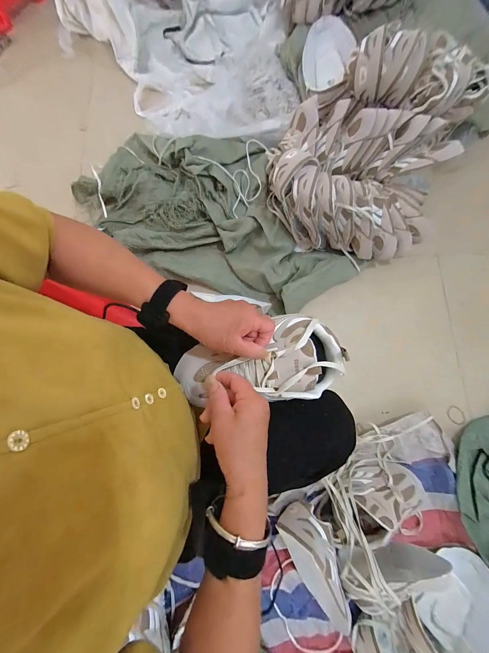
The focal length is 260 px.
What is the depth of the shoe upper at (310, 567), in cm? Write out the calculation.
Endpoints: (288, 504), (350, 632)
Physical size: about 31.8 cm
Size in pixels = sqrt((350 - 288)^2 + (632 - 504)^2) = 142 px
Distance from the camera = focal length * physical size / size in pixels = 260 * 31.8 / 142 = 58.2 cm
